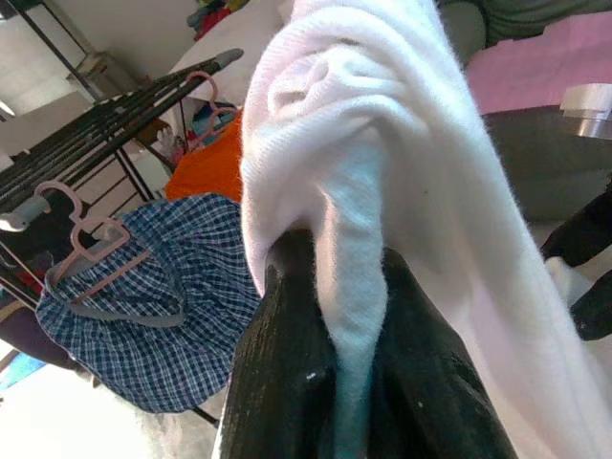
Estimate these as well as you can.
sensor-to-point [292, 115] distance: 6.8 centimeters.
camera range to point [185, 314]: 67.6 centimeters.
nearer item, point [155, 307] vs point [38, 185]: Point [38, 185].
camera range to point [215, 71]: 78.3 centimeters.
